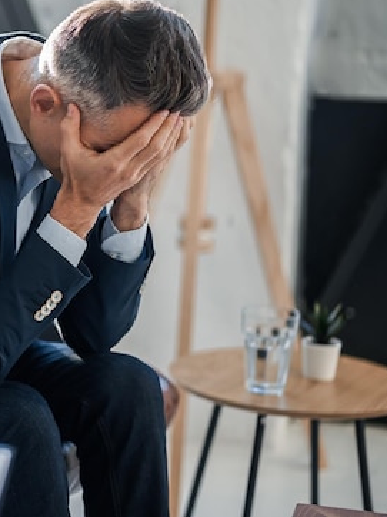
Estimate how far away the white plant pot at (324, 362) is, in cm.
345.8
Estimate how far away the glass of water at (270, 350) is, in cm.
338.9
